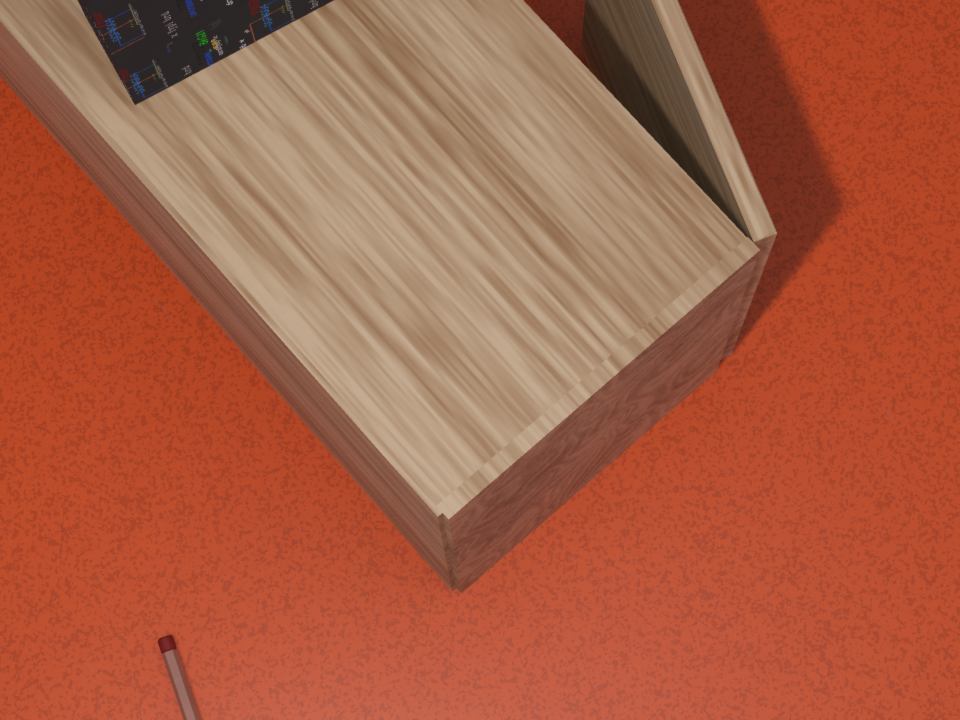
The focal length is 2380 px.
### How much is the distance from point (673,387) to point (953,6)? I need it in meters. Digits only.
0.37

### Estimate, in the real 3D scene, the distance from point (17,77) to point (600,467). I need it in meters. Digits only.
0.45

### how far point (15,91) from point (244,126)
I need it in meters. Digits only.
0.36

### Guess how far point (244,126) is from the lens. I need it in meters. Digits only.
1.32

